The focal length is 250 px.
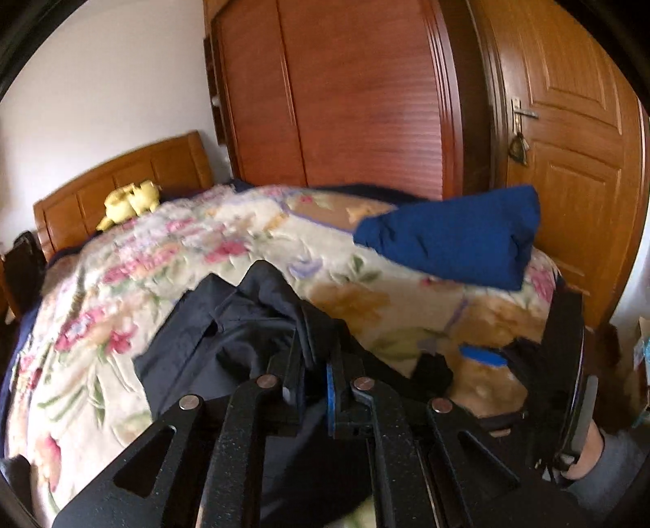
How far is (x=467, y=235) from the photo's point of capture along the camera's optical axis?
385mm

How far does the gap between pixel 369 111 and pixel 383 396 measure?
0.84 metres

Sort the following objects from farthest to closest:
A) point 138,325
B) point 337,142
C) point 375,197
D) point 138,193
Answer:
point 138,193, point 337,142, point 375,197, point 138,325

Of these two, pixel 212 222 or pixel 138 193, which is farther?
pixel 138 193

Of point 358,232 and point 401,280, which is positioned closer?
point 401,280

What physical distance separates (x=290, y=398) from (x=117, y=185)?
1.84 m

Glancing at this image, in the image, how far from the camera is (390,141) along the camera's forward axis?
712 mm

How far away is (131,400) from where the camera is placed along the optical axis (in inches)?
10.13

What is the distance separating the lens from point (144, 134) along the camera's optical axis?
126.5 cm

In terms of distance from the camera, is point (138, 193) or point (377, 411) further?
point (138, 193)

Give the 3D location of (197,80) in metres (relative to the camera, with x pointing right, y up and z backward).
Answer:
(-0.962, 1.430, -1.368)

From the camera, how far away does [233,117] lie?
1.30 m

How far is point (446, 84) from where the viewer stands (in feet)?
1.58

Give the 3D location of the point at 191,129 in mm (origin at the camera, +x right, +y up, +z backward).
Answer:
(-991, 1023, -1506)

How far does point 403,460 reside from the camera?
0.152ft

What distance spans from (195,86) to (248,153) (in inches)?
35.12

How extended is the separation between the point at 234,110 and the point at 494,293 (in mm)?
1571

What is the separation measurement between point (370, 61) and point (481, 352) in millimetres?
826

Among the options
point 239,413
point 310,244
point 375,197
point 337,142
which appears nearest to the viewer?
point 239,413

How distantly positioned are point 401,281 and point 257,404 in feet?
1.29

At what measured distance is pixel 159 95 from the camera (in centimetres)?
122.0

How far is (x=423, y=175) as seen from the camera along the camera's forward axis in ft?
2.27

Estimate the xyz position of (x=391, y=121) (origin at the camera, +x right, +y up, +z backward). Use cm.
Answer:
(20.6, 44.1, -67.3)
